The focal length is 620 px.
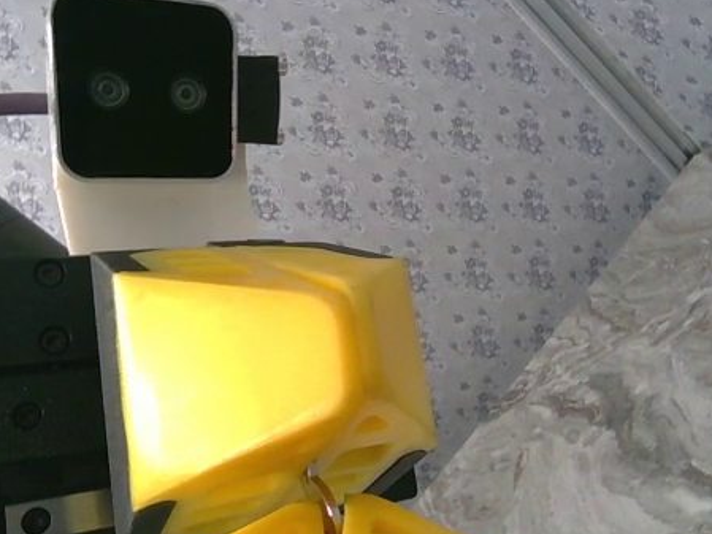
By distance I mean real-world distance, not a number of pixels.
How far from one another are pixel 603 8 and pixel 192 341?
31.41 inches

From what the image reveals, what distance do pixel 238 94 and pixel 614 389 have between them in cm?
53.2

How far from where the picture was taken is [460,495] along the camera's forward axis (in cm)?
65.0

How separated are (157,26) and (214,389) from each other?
4.03 inches

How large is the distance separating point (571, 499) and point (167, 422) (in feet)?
1.71

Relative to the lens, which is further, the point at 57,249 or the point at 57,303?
the point at 57,249

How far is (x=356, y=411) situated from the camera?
78 millimetres

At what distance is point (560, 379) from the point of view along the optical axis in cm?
66.2

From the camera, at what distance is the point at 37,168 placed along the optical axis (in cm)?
66.4

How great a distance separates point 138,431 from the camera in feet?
0.28

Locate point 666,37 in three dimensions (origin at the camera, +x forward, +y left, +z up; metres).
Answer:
(0.717, -0.346, 0.256)

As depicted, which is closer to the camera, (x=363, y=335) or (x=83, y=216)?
(x=363, y=335)

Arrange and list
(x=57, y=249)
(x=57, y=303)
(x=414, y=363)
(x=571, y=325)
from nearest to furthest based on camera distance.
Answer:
(x=414, y=363)
(x=57, y=303)
(x=57, y=249)
(x=571, y=325)

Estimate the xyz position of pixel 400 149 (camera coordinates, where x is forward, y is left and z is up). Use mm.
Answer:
(764, -53, 142)

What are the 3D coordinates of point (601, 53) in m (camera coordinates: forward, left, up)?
(0.792, -0.304, 0.265)

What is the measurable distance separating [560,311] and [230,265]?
0.78 m

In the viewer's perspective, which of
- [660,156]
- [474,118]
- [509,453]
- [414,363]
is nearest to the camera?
[414,363]

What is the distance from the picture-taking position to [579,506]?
1.685ft

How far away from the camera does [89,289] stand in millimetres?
138

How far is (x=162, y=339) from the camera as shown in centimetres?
8.5

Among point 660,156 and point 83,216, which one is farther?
point 660,156

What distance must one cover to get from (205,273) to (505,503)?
0.57m

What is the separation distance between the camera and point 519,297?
0.81 m
